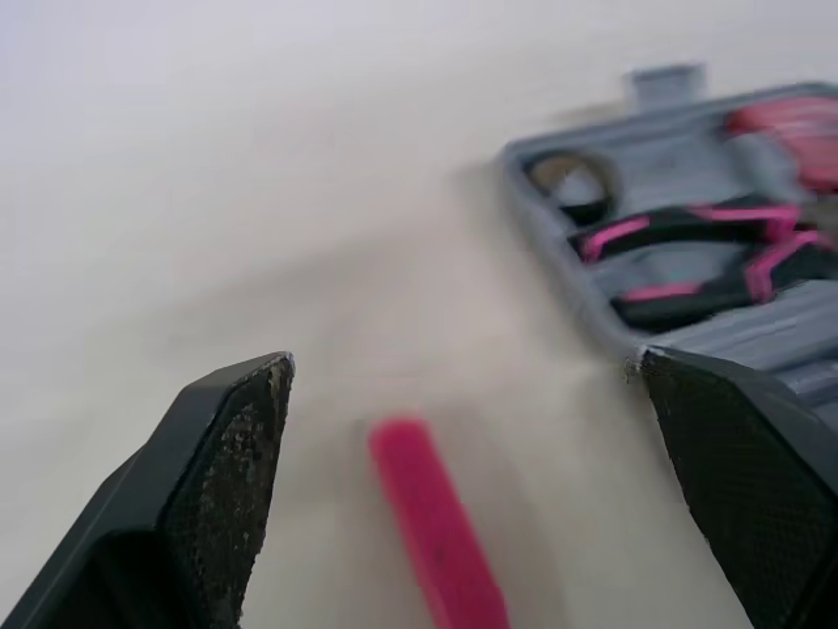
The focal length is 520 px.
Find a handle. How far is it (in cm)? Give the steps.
Location: (432, 536)
Opposite edges: (403, 543), (466, 515)
Apparent span = √((466 − 403)² + (543 − 515)²) = 69 px
True span ≈ 1.9 cm
Distance = focal length × true span ÷ apparent span = 520 × 1.9 ÷ 69 = 14.3 cm
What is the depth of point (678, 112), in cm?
23.7
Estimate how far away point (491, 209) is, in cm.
21.1
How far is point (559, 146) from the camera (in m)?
0.219
